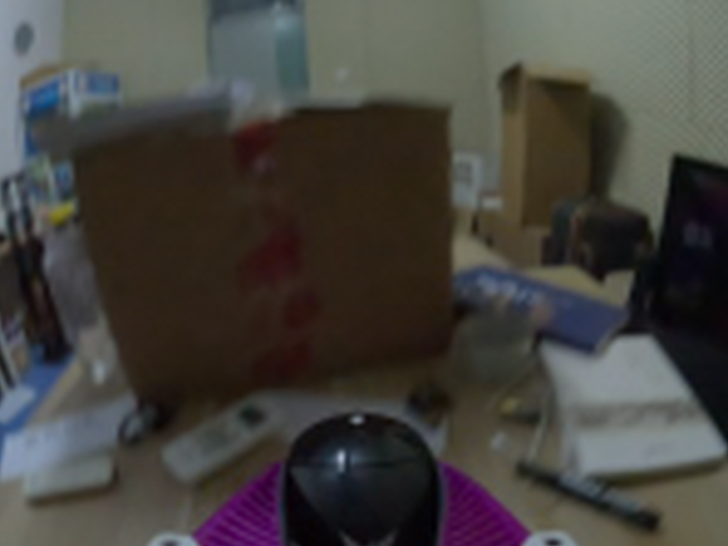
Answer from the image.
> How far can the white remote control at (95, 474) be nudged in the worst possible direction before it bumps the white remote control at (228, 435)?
2.2 inches
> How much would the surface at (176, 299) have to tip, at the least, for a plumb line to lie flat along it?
0°
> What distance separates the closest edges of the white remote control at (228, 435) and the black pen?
9.4 inches
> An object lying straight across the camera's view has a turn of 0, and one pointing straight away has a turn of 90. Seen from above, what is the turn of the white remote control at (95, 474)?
25°
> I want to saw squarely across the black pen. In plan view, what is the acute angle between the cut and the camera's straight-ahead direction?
45°
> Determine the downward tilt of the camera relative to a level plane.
21°
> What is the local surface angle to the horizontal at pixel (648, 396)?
2°
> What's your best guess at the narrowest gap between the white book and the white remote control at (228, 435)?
11.1 inches
